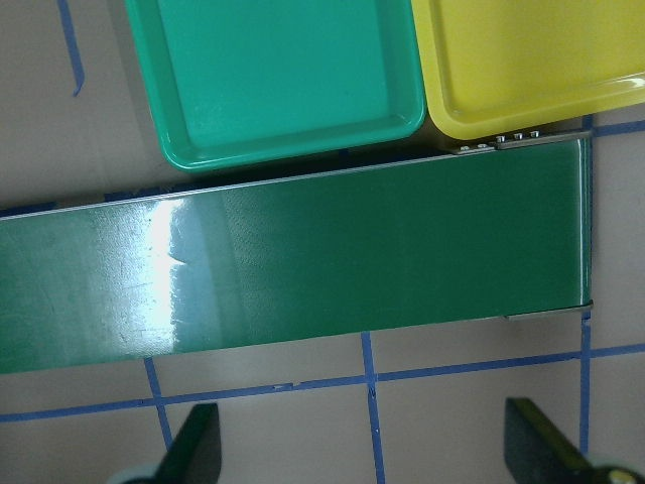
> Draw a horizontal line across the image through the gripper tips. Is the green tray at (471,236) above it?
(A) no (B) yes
B
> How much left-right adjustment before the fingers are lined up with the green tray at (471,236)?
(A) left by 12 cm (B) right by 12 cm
B
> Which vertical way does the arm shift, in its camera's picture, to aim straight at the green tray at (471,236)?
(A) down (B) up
B
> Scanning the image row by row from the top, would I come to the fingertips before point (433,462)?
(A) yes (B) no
A
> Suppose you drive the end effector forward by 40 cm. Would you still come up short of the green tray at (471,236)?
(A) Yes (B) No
B
